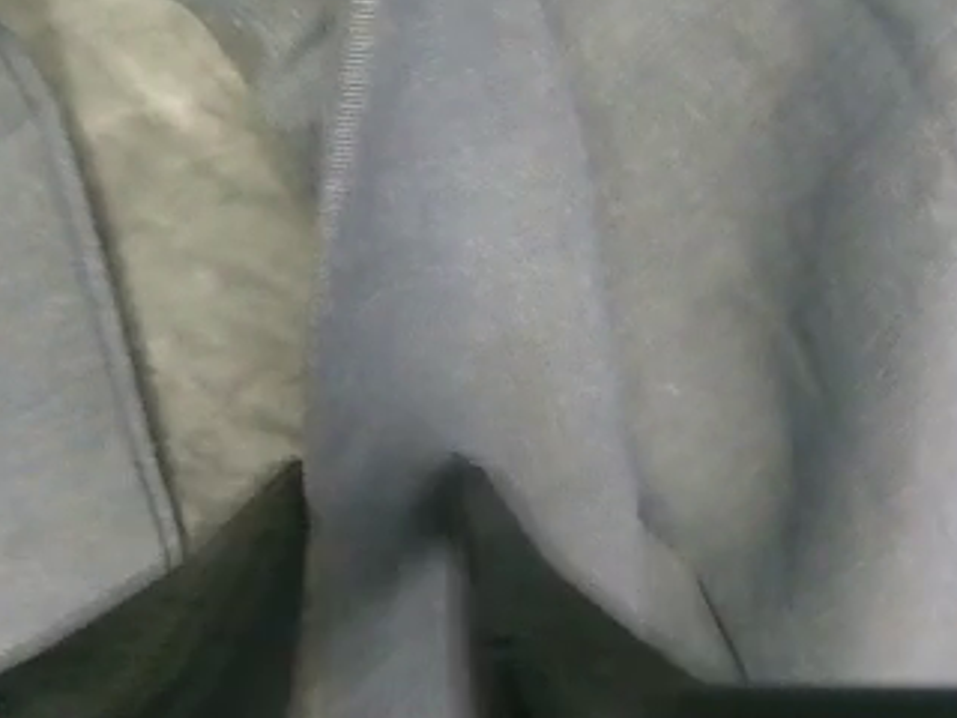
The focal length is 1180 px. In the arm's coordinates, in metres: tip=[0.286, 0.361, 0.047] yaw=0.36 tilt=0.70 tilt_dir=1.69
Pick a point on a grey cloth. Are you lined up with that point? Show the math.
Grey cloth: at (832, 142)
Spot straight below the gripper: (378, 490)
Error right in the image ≈ 0.077 m
Error up in the image ≈ 0.043 m
Image right, in the arm's axes = (cos(yaw), sin(yaw)) = (cos(0.36), sin(0.36)) = (0.936, 0.352)
Image up, in the arm's axes = (-sin(yaw), cos(yaw)) = (-0.352, 0.936)
Move = error right × image right + error up × image up = 0.077 × (0.936, 0.352) + 0.043 × (-0.352, 0.936) = (0.057, 0.067) m
New position = tip + move = (0.286, 0.361) + (0.057, 0.067) = (0.343, 0.428) m
Distance to move = √(0.057² + 0.067²) = 0.088 m
Lined up (within 0.02 m)? 0.088 ≥ 0.02, so no
